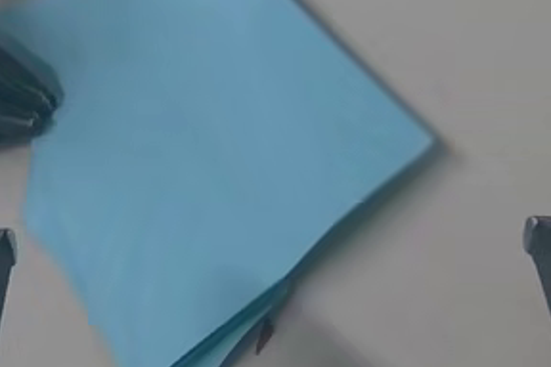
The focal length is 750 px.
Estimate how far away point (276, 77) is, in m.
0.159
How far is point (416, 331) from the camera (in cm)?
12.4
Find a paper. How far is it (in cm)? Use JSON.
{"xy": [217, 134], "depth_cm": 16.0}
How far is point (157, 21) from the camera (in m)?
0.186
